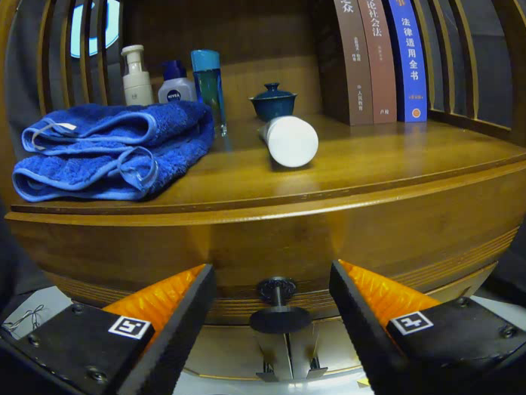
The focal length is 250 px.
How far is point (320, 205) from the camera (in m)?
0.133
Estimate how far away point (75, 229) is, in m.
0.130
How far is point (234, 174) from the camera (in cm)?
18.0
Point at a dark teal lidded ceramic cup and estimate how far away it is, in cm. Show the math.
Location: (274, 101)
Edge pixels: (254, 107), (296, 94)
Size in the image = sqrt((296 - 254)**2 + (107 - 94)**2) = 44 px
Actual size ~ 6.5 cm
Distance = focal length * actual size / size in the image = 250 * 6.5 / 44 = 36.9 cm
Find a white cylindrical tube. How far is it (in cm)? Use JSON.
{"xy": [290, 140], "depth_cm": 17.0}
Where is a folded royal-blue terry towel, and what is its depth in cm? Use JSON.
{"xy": [114, 150], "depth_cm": 15.0}
